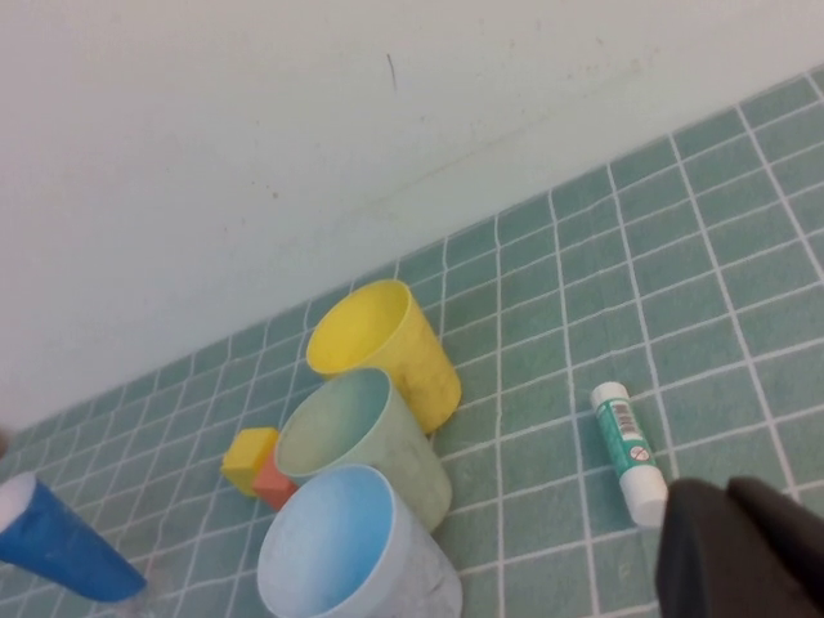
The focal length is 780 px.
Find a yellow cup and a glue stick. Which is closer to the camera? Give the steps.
Yellow cup: at (379, 328), depth ≈ 51.7 cm
Glue stick: at (641, 482), depth ≈ 37.3 cm
Compare the depths: 37.3 < 51.7
Closer to the camera: glue stick
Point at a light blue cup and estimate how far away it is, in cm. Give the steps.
Location: (348, 552)
Edge pixels: (264, 541), (433, 541)
Span in pixels = 433 − 264 = 169 px
Real span ≈ 8.2 cm
Distance from the camera = focal length × real span / span in pixels = 780 × 8.2 / 169 = 37.8 cm
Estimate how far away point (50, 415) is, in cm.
81.1
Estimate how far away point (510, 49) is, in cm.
55.2
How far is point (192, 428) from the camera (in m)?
0.647
